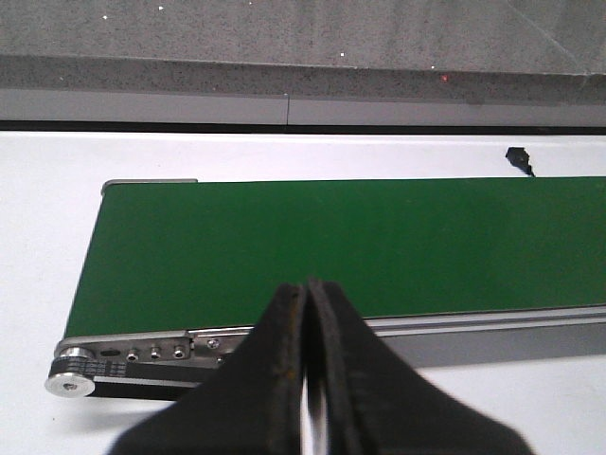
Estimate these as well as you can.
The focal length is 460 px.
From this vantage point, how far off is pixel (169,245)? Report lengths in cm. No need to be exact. 36
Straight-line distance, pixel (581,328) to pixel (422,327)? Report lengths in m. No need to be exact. 0.15
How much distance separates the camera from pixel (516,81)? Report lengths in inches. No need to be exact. 23
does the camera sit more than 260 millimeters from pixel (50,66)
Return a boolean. true
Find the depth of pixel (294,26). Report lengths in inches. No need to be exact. 24
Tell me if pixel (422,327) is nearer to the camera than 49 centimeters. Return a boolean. true
